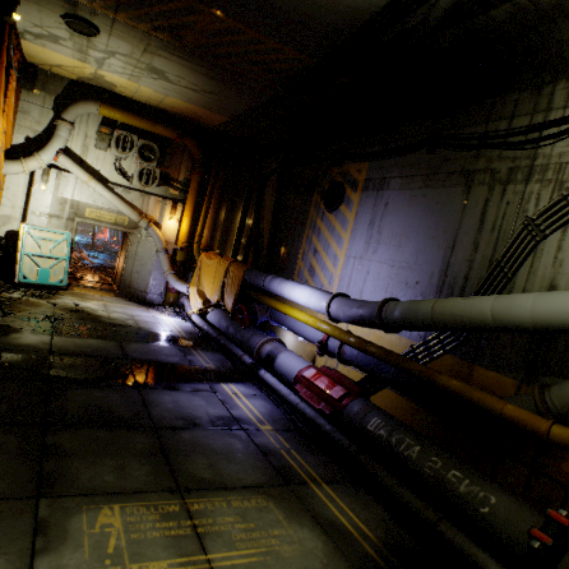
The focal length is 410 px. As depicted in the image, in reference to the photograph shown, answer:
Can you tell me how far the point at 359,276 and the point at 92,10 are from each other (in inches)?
326

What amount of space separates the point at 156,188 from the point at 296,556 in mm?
13855

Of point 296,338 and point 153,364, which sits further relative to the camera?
point 296,338

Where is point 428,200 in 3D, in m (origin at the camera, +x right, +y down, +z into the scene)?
(2.76, -1.64, 8.26)

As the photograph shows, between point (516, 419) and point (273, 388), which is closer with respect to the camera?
point (516, 419)

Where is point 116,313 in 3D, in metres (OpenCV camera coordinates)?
(-5.33, 0.90, 12.48)

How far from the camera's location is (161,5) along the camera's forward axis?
7800 millimetres

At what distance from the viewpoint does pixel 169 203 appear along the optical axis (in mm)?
15242

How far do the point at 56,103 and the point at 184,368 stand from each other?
10619 millimetres

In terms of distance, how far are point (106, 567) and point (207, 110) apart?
13.2m

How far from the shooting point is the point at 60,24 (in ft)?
31.0

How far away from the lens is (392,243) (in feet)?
29.1

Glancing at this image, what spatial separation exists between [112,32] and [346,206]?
6.96 m

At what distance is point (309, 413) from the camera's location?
24.6 feet

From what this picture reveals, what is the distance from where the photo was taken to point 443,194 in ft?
26.2

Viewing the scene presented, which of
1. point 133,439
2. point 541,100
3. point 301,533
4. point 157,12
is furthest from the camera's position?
point 157,12

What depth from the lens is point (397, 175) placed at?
909 centimetres

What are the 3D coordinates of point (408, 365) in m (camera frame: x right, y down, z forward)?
(1.91, 1.26, 6.58)

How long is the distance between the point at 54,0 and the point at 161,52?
96.9 inches

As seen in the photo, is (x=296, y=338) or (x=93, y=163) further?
(x=93, y=163)

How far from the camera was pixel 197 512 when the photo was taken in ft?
14.4

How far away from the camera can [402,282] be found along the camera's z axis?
8.43 meters

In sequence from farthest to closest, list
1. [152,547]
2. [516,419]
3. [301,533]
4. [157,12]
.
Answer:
[157,12] → [516,419] → [301,533] → [152,547]
